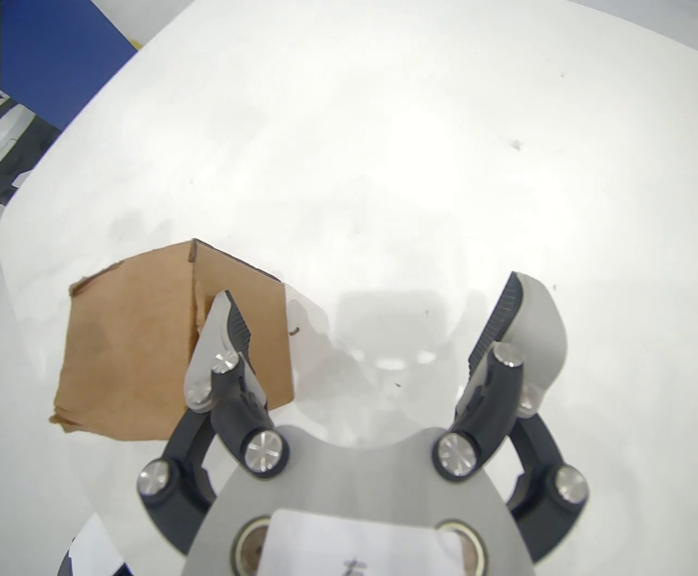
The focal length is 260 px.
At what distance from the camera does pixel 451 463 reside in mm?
53

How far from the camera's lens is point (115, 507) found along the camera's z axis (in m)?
0.17

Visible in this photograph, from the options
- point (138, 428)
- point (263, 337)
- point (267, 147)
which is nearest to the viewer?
point (138, 428)

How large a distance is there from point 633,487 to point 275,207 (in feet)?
0.93

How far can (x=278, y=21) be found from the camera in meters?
0.29

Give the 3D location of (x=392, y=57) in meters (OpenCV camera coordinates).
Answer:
(0.033, -0.204, 0.238)

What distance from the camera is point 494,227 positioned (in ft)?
0.57

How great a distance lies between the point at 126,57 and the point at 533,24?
136.4 centimetres

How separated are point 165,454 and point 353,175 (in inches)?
7.81

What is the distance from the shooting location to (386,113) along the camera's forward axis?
0.22m

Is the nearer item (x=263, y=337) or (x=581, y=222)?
(x=263, y=337)

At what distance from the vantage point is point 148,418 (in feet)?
0.34

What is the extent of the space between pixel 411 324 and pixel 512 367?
98 millimetres

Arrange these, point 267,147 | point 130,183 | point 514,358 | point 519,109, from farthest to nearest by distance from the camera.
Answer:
point 130,183 → point 267,147 → point 519,109 → point 514,358

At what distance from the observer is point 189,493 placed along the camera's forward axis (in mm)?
61

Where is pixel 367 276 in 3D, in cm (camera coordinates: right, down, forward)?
(0.8, 0.0, 18.3)

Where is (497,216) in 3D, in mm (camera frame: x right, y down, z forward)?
(95, -40, 177)

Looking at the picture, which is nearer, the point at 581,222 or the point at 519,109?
the point at 581,222

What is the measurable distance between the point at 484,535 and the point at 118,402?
0.14 metres

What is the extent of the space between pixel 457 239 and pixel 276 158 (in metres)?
0.17

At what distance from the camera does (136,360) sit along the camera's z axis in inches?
4.08

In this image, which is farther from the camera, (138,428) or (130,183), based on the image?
(130,183)

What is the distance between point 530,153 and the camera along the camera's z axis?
18.5cm
